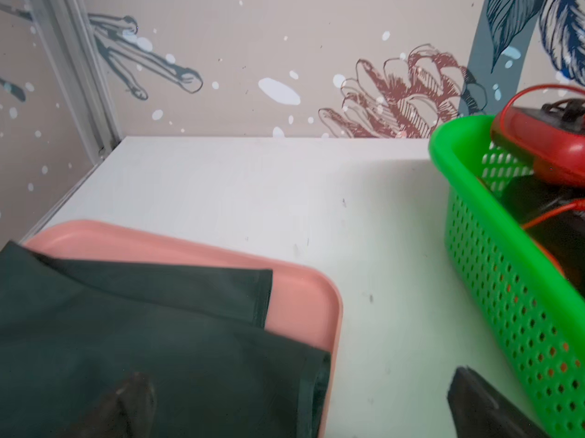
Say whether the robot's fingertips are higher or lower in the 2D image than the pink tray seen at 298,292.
Lower.

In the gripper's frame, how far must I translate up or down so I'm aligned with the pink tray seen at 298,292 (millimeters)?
Down by 75mm.

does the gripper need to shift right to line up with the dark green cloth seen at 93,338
No.

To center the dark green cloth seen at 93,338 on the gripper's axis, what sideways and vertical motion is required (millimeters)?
Left by 126mm / down by 65mm.

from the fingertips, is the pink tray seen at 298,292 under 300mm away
Yes.

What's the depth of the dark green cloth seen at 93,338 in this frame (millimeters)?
About 190mm.

